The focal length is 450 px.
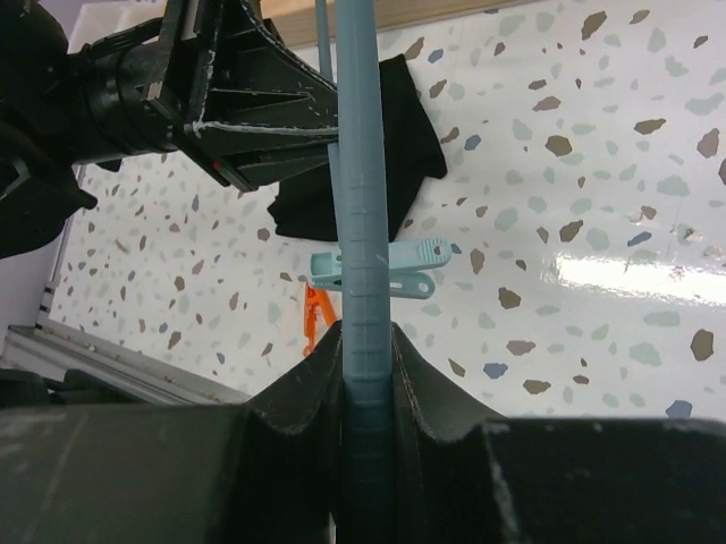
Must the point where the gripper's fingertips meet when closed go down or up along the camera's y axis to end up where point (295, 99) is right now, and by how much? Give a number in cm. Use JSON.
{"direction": "up", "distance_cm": 10.4}

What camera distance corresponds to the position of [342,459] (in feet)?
0.303

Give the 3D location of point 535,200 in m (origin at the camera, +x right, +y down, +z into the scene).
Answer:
(0.130, -0.063, 0.354)

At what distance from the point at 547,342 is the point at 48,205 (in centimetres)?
34.2

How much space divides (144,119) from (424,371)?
0.217m

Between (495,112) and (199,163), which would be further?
(495,112)

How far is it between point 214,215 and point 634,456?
540 mm

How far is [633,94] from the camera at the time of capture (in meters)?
0.332

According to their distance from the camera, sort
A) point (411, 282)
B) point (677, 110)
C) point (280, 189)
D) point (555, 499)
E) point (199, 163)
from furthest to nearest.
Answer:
1. point (280, 189)
2. point (677, 110)
3. point (199, 163)
4. point (411, 282)
5. point (555, 499)

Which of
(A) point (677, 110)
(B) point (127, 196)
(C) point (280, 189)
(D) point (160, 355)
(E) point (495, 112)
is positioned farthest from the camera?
(B) point (127, 196)

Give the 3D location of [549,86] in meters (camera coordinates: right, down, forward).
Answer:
(0.145, -0.157, 0.362)

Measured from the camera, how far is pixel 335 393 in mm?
89

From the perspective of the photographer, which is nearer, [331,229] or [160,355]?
[331,229]

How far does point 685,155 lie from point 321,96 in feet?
0.864

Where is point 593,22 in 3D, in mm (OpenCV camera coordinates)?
(178, -206, 353)

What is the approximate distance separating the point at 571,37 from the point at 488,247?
0.604 feet

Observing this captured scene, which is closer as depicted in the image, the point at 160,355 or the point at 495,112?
the point at 495,112

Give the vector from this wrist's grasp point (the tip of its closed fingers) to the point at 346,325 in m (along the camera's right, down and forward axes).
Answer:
(-0.004, -0.007, -0.049)

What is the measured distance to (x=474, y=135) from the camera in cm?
38.7

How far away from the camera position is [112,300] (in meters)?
0.593

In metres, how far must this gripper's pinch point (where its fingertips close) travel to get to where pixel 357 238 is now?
0.054

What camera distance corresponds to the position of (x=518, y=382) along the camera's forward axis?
339mm

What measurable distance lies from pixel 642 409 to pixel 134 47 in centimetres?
37.7

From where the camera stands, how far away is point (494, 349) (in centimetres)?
35.2

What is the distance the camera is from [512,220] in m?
0.360

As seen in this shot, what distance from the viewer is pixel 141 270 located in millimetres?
574

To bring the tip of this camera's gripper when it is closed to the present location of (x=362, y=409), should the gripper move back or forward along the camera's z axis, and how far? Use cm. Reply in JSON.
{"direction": "back", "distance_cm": 5.5}
